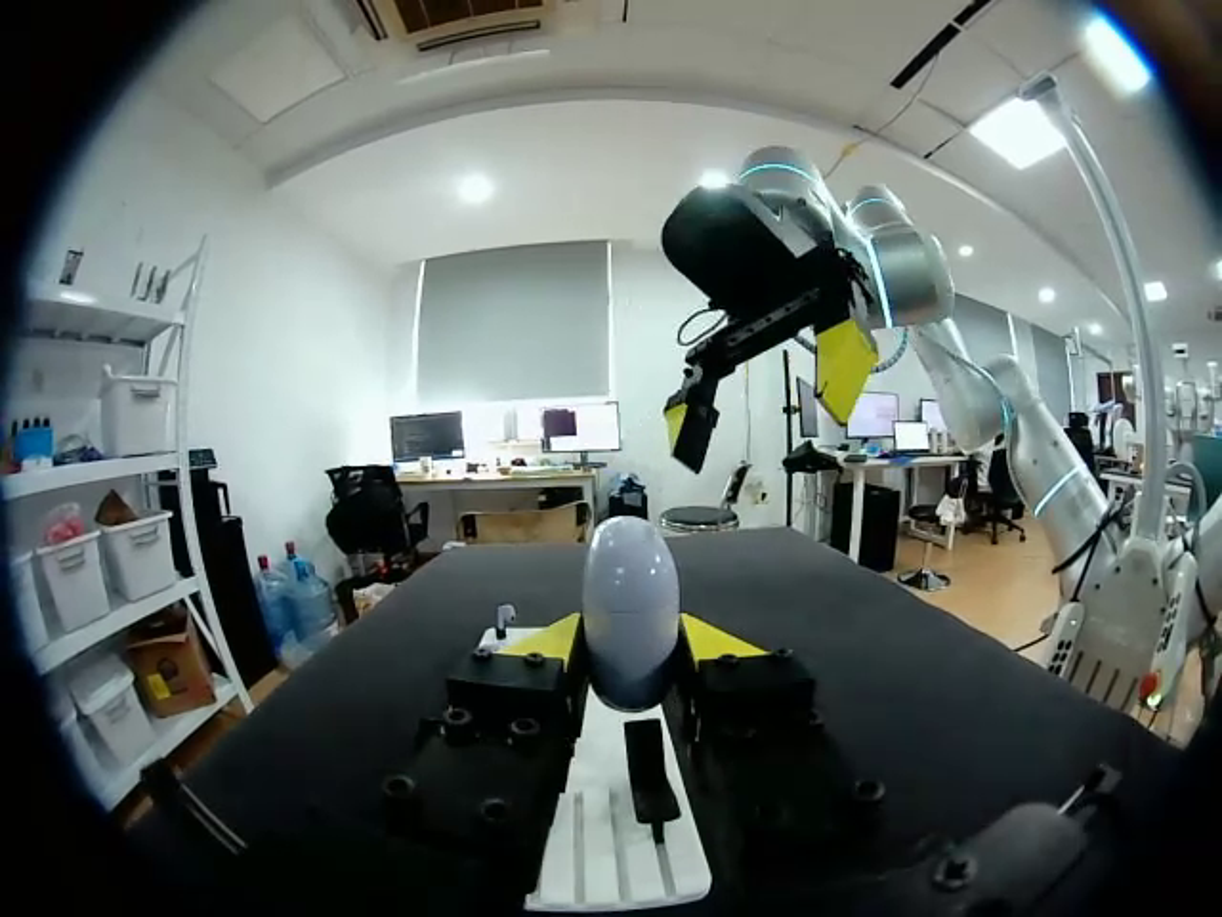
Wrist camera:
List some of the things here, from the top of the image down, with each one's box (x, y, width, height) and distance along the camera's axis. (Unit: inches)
1. gray roller blind: [416, 241, 193, 168]; 108.7 in
2. computer monitor: [796, 378, 23, 61]; 89.8 in
3. computer monitor: [846, 392, 53, 47]; 101.4 in
4. computer monitor: [918, 399, 31, 33]; 113.8 in
5. computer monitor: [542, 401, 79, 52]; 102.9 in
6. computer monitor: [390, 411, 76, 51]; 100.1 in
7. computer monitor: [894, 420, 36, 33]; 95.0 in
8. black office chair: [659, 462, 91, 71]; 69.5 in

